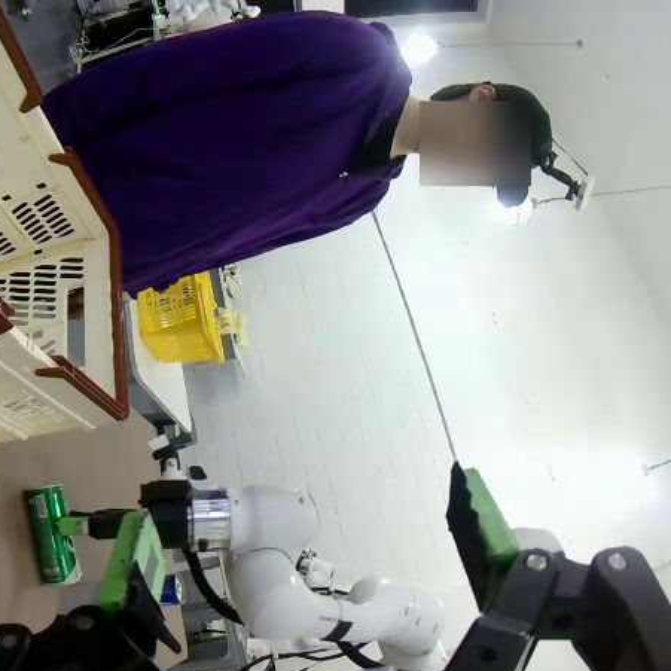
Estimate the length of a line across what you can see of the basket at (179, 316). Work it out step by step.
Physical span ~ 21.1 cm
Edge pixels: (140, 329), (215, 317)
Span in the image = sqrt((215 - 140)**2 + (329 - 317)**2) = 76 px
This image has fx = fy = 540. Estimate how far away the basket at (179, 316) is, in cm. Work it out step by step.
Depth = focal length * physical span / span in the image = 540 * 21.1 / 76 = 149.9 cm
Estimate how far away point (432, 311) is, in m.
4.692
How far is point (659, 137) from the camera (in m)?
3.689
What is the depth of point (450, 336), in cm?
458.8
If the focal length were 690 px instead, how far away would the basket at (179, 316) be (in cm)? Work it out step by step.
Depth = focal length * physical span / span in the image = 690 * 21.1 / 76 = 191.6 cm
